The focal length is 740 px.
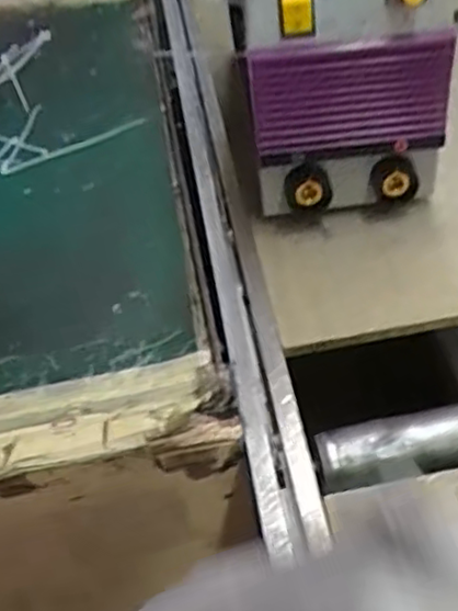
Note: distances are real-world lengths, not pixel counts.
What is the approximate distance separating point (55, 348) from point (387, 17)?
0.34 m

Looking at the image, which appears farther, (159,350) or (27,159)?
(27,159)

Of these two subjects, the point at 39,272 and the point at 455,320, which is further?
the point at 39,272

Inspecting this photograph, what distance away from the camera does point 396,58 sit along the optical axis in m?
0.55

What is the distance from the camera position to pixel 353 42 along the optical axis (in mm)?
543

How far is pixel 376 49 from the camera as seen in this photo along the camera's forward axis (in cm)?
54.2

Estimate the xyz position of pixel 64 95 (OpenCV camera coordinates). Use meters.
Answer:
(-0.170, -0.216, 0.824)

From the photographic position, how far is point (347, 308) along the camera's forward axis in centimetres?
57.6

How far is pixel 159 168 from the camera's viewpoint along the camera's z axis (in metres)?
0.71

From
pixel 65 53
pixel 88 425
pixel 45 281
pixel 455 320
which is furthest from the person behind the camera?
pixel 65 53

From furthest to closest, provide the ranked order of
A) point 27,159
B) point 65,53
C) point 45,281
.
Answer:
point 65,53 > point 27,159 > point 45,281

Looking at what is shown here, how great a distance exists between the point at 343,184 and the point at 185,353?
8.14 inches

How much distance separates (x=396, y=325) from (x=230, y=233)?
0.640 ft

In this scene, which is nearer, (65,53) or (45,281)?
(45,281)

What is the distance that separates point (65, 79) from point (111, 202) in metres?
0.24

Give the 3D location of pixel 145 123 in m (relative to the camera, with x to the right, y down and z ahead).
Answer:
(-0.081, -0.179, 0.776)

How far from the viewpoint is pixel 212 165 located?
752 mm

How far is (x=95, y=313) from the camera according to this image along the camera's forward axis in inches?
23.07

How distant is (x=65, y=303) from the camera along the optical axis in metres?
0.60

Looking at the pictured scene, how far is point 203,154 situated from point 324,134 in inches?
7.79

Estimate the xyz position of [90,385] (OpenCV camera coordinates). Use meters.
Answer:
(-0.097, 0.058, 0.530)

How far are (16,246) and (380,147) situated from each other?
32.5 cm

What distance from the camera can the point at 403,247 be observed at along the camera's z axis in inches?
23.90
